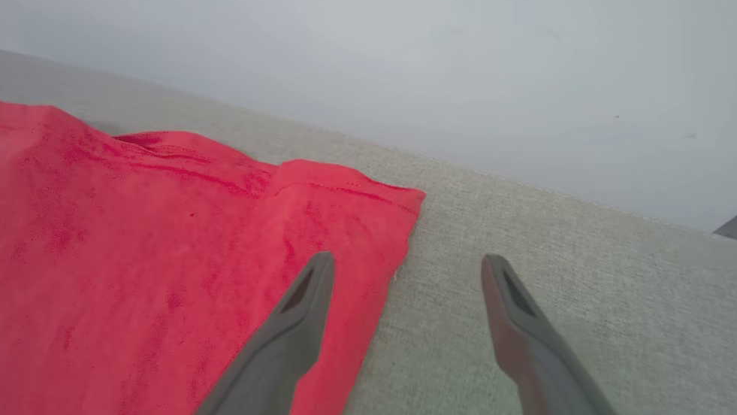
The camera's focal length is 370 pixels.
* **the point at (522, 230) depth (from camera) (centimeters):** 22.7
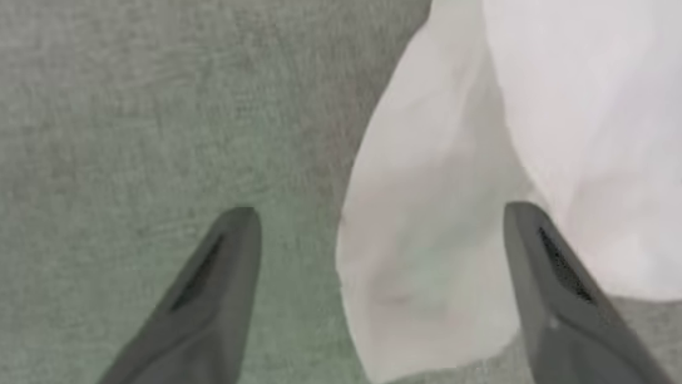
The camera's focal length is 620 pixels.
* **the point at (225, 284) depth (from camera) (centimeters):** 8.7
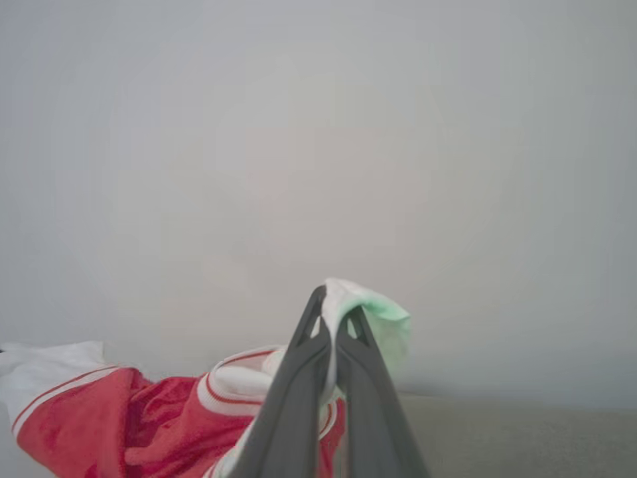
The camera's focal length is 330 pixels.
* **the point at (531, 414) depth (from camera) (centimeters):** 39.3
